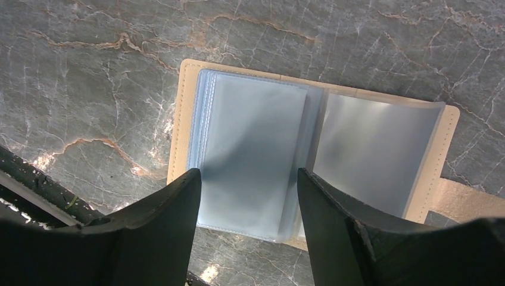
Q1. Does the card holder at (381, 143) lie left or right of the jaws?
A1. right

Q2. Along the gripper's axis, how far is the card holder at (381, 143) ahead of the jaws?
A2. ~0.8 centimeters

